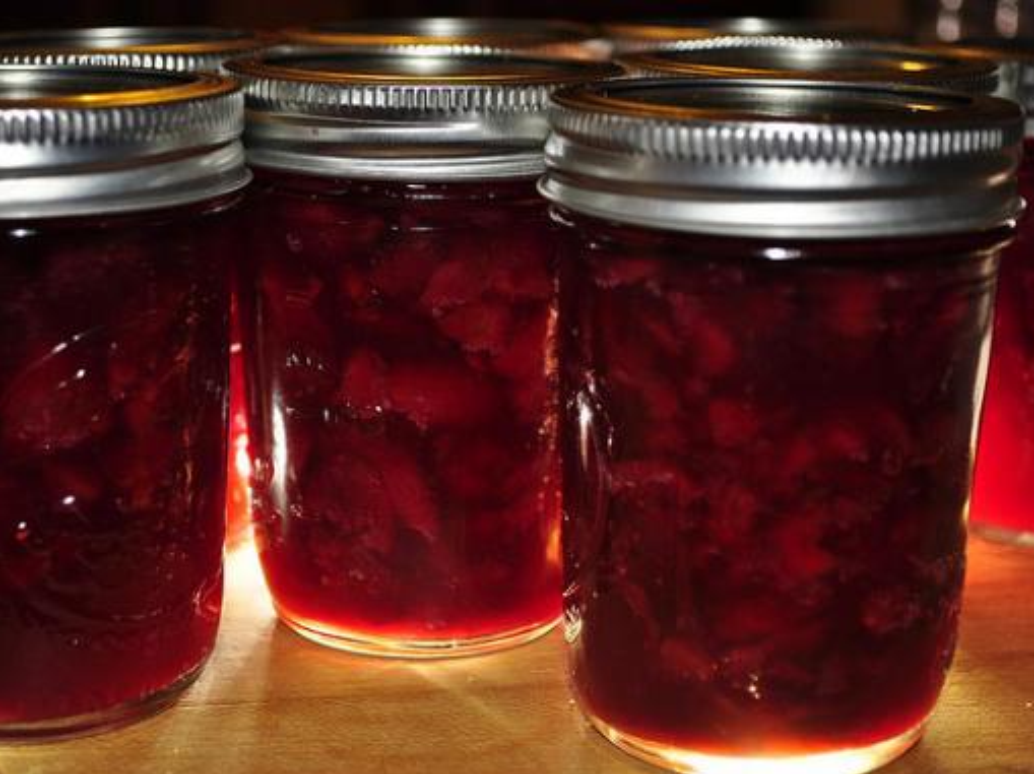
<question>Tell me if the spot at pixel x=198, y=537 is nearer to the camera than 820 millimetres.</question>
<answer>yep</answer>
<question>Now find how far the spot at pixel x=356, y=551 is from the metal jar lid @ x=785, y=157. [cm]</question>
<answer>12.1</answer>
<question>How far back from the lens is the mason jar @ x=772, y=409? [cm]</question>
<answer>38.5</answer>
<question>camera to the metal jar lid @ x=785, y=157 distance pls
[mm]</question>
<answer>373</answer>
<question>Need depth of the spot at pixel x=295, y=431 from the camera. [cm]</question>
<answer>44.7</answer>
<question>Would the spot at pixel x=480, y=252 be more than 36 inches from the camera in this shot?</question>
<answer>nope</answer>
